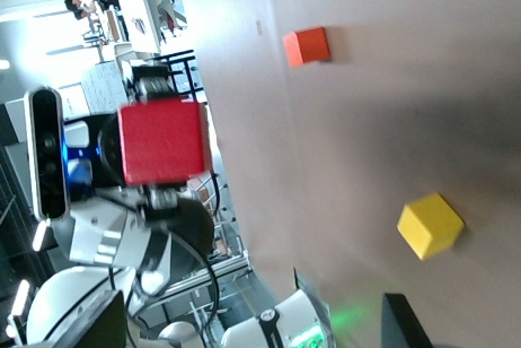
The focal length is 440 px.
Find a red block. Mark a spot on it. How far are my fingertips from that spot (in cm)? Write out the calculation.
Where the fingertips would meet: at (258, 303), depth ~ 16.4 cm
Red block: at (165, 133), depth ~ 27.7 cm
Ahead = object depth - fingertip depth = 27.7 - 16.4 = 11.3 cm
Right of the fingertips ~ -6.6 cm
Down from the fingertips ~ -6.6 cm
Distance = sqrt(ahead**2 + right**2 + down**2) = sqrt(11.3**2 + (-6.6)**2 + (-6.6)**2) = 14.7 cm
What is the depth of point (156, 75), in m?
0.340
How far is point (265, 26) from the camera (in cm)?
86.1
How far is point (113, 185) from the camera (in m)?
0.351
